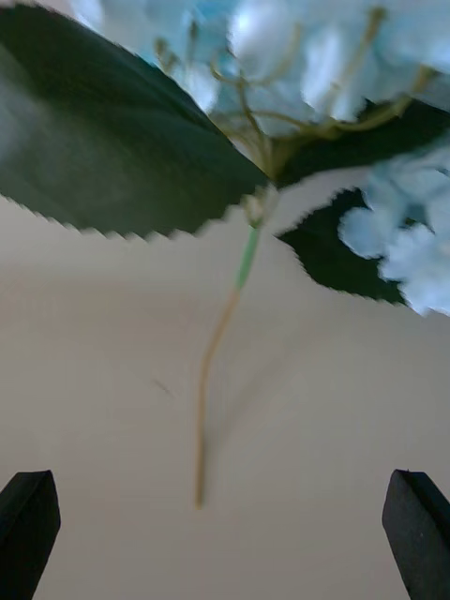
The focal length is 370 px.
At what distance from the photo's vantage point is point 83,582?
221mm

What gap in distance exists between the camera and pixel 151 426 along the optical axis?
0.702 ft

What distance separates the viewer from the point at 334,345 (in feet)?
0.73

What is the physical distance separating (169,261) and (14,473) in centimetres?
15.0

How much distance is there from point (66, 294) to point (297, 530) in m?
0.20

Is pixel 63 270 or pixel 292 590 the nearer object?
pixel 63 270

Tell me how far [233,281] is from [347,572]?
0.21m

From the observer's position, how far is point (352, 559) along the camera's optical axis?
9.62 inches

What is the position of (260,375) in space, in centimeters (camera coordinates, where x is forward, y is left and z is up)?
(21.9, -2.2, -4.5)

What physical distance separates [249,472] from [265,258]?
0.431ft

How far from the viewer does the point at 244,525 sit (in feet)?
0.76

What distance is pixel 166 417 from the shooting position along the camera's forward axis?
8.45 inches

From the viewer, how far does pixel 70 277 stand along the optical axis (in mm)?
198

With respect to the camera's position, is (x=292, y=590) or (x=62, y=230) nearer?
(x=62, y=230)

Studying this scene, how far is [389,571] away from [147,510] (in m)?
0.17

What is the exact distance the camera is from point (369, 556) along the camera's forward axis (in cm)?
24.6

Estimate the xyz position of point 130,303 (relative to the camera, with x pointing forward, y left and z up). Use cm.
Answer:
(20.3, 5.1, -0.2)

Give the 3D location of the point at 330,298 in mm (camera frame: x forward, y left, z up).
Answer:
(218, -64, 1)

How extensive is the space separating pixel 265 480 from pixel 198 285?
129mm

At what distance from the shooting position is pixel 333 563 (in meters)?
0.24
